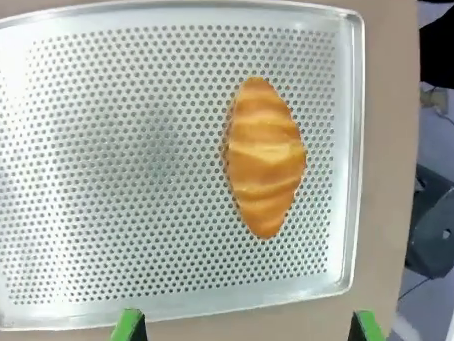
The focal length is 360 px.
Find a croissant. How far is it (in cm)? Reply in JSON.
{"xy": [266, 156], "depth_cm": 29.0}
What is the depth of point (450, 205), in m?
1.00
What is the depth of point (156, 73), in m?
0.30
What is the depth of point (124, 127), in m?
0.30
